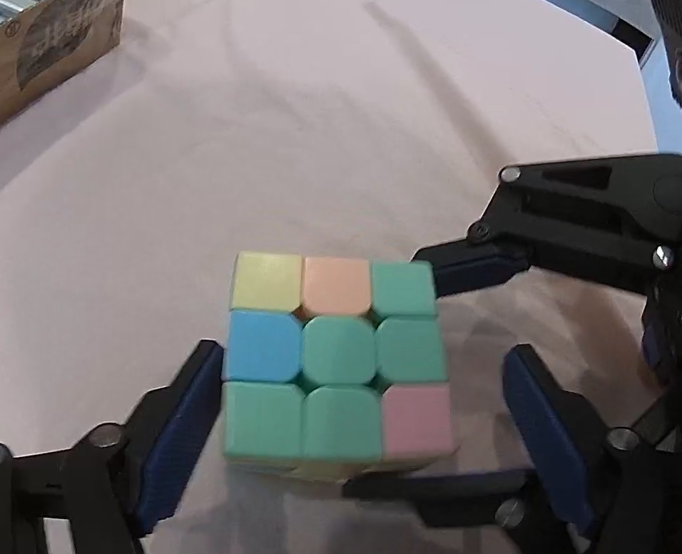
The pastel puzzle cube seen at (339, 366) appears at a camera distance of 9.9 centimeters.
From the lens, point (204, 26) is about 21.7 centimeters away.
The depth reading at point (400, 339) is 10.4 centimeters.
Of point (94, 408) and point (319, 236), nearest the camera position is point (94, 408).
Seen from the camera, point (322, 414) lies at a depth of 9.3 centimeters.
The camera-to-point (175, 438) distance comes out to 7.7 centimeters.
